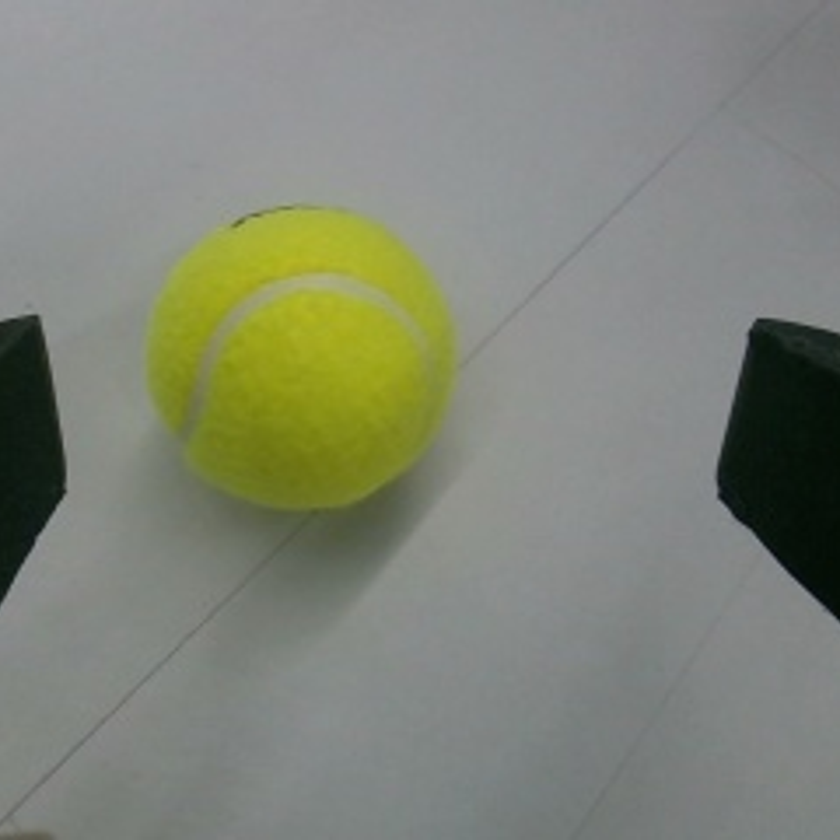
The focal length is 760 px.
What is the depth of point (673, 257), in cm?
23.6
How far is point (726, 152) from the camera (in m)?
0.260
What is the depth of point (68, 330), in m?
0.196
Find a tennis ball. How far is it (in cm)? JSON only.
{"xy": [299, 327], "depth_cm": 13.7}
